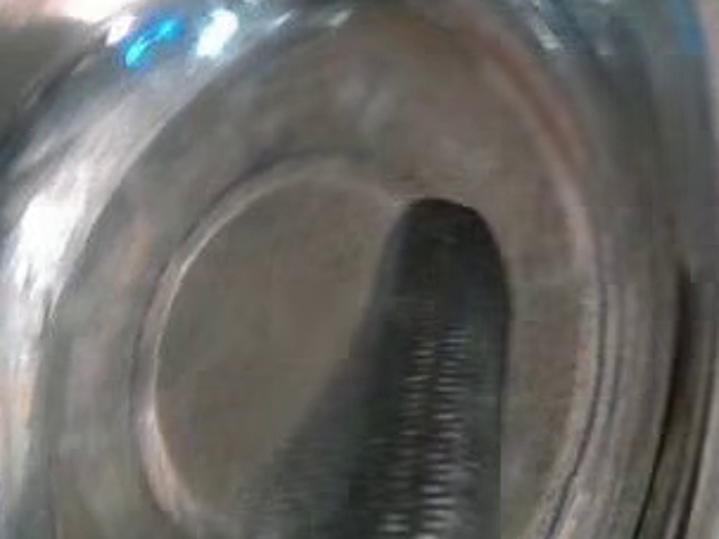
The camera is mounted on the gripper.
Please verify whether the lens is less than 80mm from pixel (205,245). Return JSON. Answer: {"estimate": false}
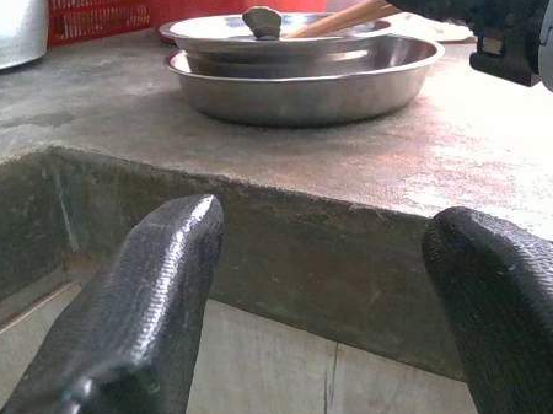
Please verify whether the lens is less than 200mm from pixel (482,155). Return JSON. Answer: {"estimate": false}
